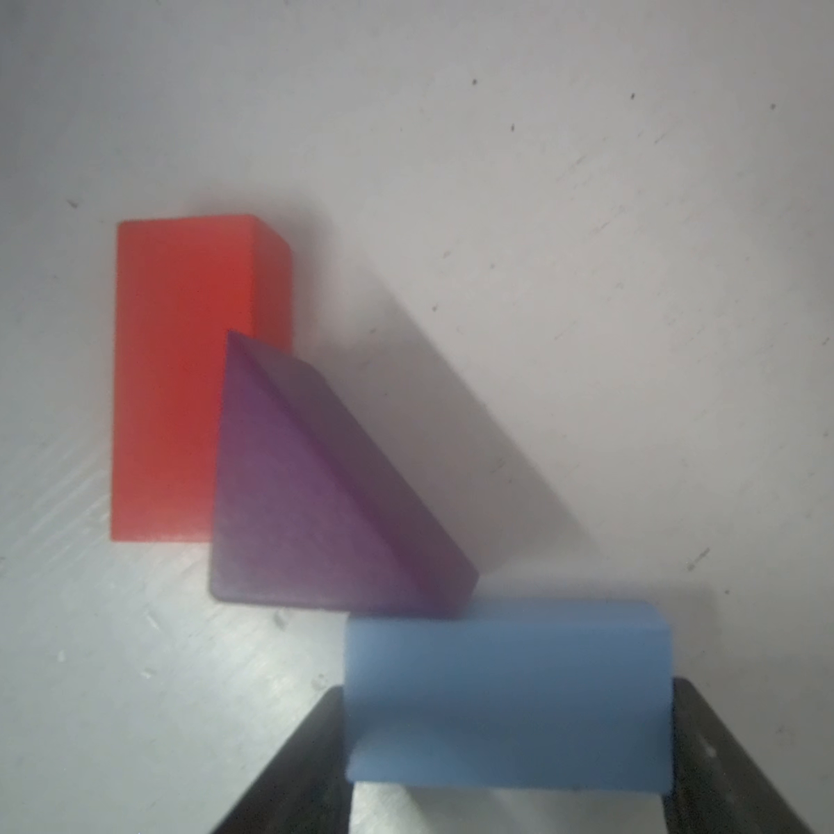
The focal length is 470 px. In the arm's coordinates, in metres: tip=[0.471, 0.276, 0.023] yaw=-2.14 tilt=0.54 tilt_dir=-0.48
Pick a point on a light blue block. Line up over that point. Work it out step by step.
Light blue block: at (507, 692)
Spot straight below the gripper: (478, 694)
Gap right in the image ≈ 0.005 m
Gap up in the image ≈ 0.008 m
Image right, in the arm's axes = (cos(yaw), sin(yaw)) = (cos(-2.14), sin(-2.14)) = (-0.539, -0.842)
Image up, in the arm's axes = (-sin(yaw), cos(yaw)) = (0.842, -0.539)
Move = gap right * image right + gap up * image up = 0.005 * (-0.539, -0.842) + 0.008 * (0.842, -0.539) = (0.004, -0.009) m
New position = tip + move = (0.471, 0.276) + (0.004, -0.009) = (0.475, 0.267) m
Length of the move = sqrt(0.004^2 + (-0.009)^2) = 0.010 m
Lined up to begin with (within 0.02 m)? 0.010 < 0.02, so yes
